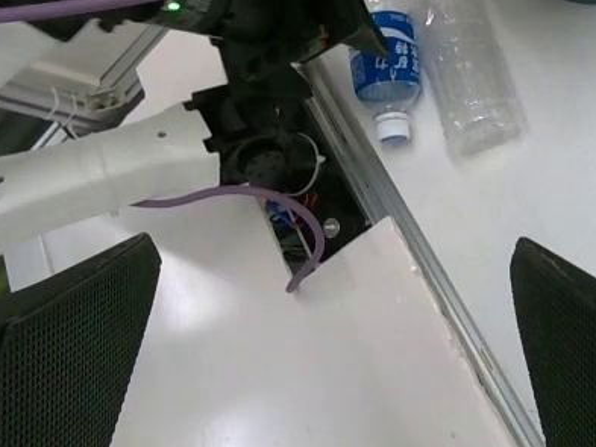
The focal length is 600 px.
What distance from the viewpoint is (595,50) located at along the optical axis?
455 mm

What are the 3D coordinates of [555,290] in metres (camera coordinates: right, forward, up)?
(0.050, 0.112, -0.013)

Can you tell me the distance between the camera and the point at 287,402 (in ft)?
1.997

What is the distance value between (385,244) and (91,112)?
1.617ft

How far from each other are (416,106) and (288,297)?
232mm

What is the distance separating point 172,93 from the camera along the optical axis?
30.57 inches

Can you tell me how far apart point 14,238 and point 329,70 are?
340mm

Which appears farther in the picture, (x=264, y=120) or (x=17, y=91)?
(x=17, y=91)

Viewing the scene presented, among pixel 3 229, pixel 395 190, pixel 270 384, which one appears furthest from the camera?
pixel 270 384

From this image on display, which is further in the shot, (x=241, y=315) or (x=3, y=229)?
(x=241, y=315)

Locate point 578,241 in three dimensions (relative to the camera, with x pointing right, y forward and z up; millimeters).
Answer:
(222, 452, -15)

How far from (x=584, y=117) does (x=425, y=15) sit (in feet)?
0.562

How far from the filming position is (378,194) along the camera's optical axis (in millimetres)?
571

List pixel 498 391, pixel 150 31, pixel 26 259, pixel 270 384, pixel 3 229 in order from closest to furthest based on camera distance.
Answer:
pixel 3 229
pixel 498 391
pixel 270 384
pixel 150 31
pixel 26 259

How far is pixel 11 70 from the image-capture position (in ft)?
1.165

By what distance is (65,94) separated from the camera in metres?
0.824

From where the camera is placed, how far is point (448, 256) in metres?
0.519

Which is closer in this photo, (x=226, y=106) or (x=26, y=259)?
(x=226, y=106)

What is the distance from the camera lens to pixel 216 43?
0.482 metres

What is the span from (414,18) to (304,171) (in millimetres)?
181

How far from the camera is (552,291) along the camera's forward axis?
113 millimetres

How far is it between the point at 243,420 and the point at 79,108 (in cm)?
47.4

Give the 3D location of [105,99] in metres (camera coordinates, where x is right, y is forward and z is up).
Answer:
(-0.269, 0.854, 0.176)
